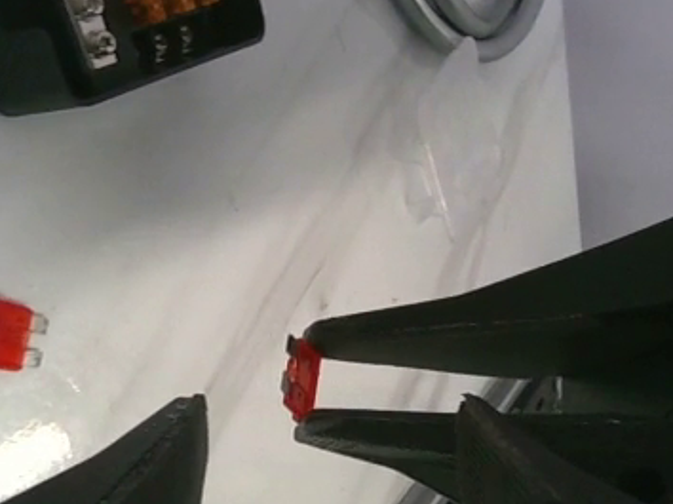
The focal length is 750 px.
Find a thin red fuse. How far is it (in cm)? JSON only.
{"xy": [12, 322], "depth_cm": 20.8}
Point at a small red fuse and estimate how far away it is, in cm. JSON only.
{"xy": [299, 383], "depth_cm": 18.5}
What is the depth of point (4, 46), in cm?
18.8
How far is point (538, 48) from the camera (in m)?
0.570
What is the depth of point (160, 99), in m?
0.253
